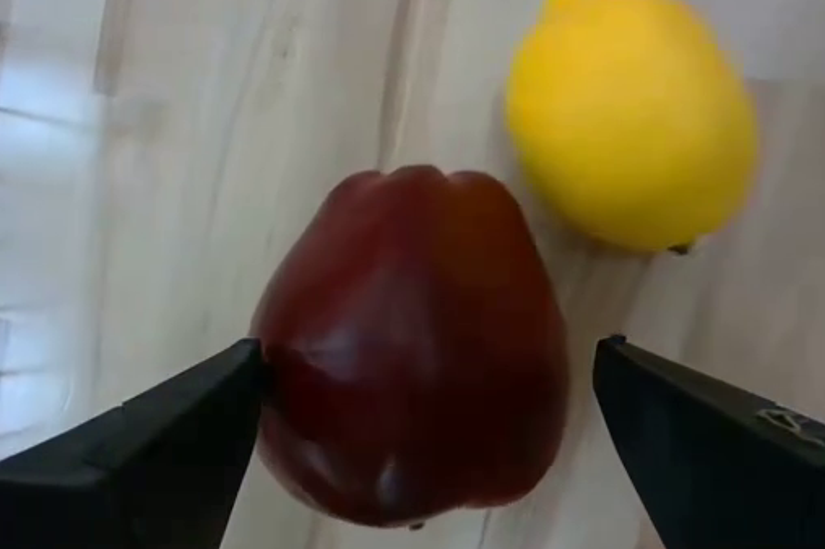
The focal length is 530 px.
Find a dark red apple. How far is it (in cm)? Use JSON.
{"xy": [410, 324], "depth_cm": 10.0}
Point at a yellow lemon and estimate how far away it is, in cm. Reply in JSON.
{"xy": [630, 116], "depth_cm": 11.1}
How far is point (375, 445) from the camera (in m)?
0.098
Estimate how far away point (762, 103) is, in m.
0.146
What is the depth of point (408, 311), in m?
0.100
